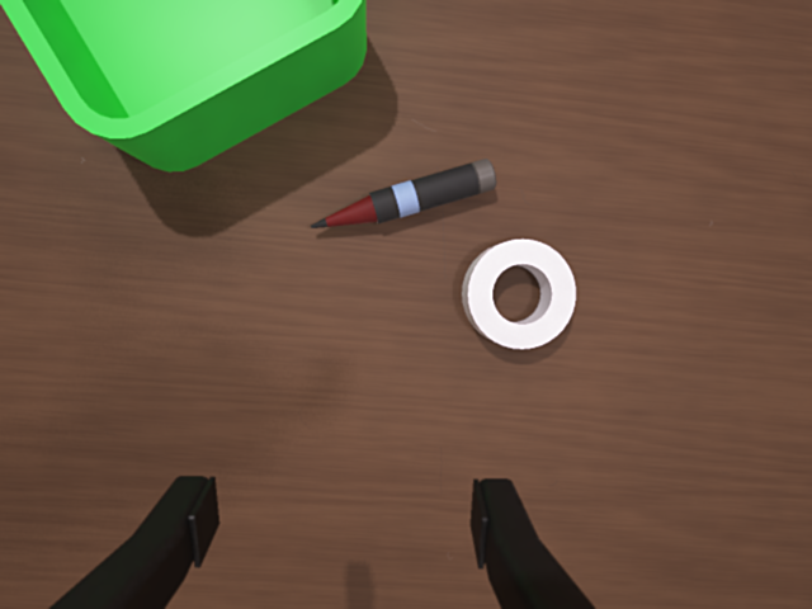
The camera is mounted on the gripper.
How far must the end effector move forward until its tips are level with the roll of tape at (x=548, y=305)? (Unit: cm) Answer in JSON.
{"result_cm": 15.2}

sideways and vertical correction to aim the gripper at the marker? (Unit: cm) Answer in JSON. Count right and up as positive.
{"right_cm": 2.4, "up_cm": 6.0}

how much to move the arm left or right and up or down so it lines up with the roll of tape
(Unit: cm) Answer in JSON. Count right and up as positive.
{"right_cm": 9.4, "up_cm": 0.5}

